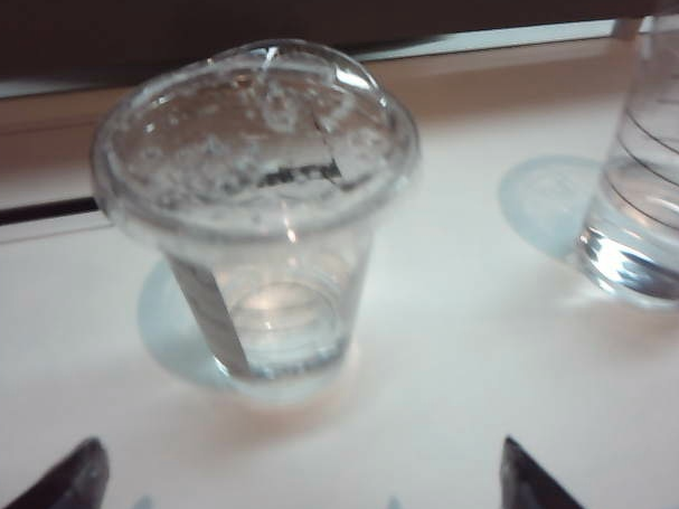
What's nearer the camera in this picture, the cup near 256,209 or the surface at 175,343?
cup near 256,209

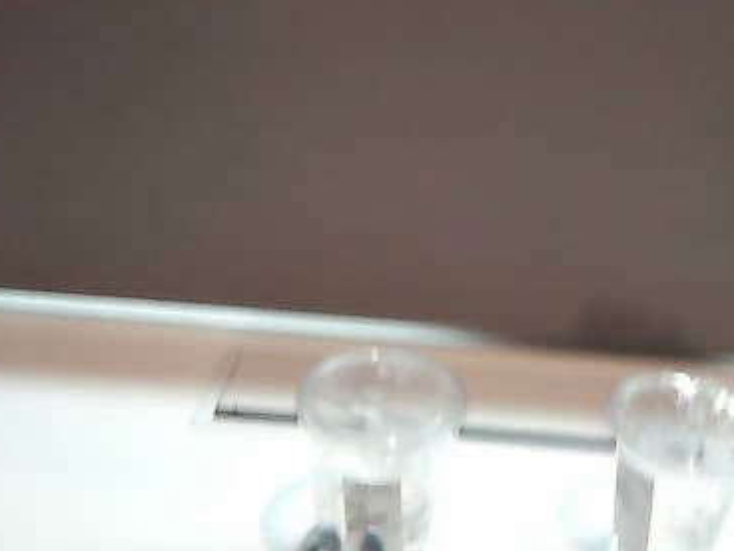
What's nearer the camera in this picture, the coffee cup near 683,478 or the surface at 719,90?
coffee cup near 683,478

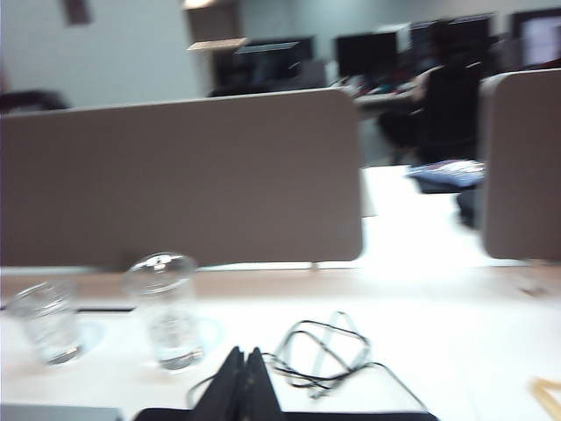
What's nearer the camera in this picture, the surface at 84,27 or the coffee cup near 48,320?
coffee cup near 48,320

